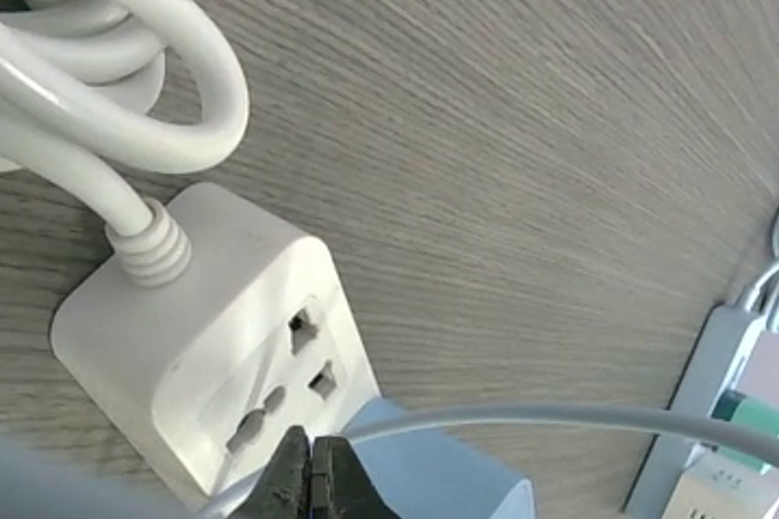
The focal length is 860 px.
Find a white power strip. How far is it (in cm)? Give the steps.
Position in the image: (228, 355)
Opposite edges: (122, 430), (328, 252)
Apparent size = sqrt((328 - 122)^2 + (430 - 252)^2) = 272 px
True size ≈ 5.2 cm
Depth = focal length * true size / apparent size = 860 * 5.2 / 272 = 16.4 cm
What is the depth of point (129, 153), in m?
0.11
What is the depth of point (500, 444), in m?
0.37
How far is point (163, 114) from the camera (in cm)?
16.1
